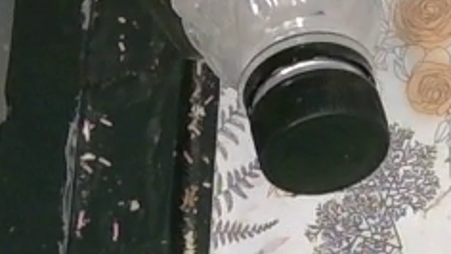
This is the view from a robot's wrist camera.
Q: Looking at the picture, what's the actual width of the black cap @ (320, 127)?
A: 2.9 cm.
Q: Give the depth of the black cap @ (320, 127) relative to the camera.
A: 15.5 cm.
